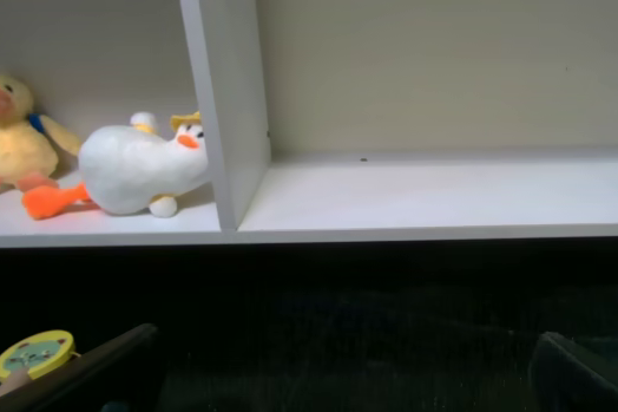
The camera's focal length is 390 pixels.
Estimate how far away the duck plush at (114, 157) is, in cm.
33.2
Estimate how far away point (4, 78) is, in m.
0.38
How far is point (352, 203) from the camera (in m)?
0.35
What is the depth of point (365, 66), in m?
0.43
